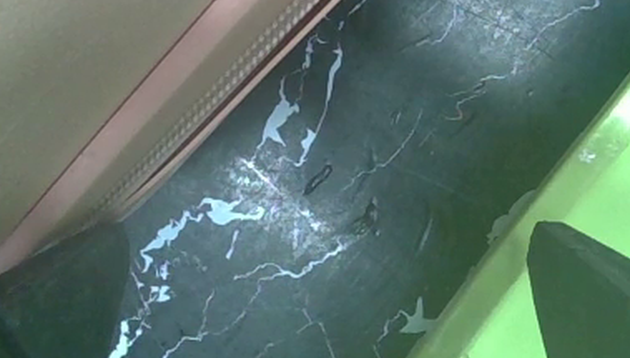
Is point <88, 190> less than 20 cm away from where the picture was taken?
(A) Yes
(B) No
A

Tell me if point <610, 258> is nearer to the camera than 6 cm.
(A) No
(B) Yes
A

What is the depth value of point <368, 24>?
(A) 8 cm
(B) 4 cm
(C) 24 cm
(D) 14 cm
C

Looking at this photo, what's the depth of point <27, 317>?
(A) 6 cm
(B) 10 cm
B

Estimate the distance between the camera and point <489, 114>.
(A) 24 cm
(B) 52 cm
A

What is the depth value of point <454, 100>?
(A) 24 cm
(B) 34 cm
(C) 17 cm
A

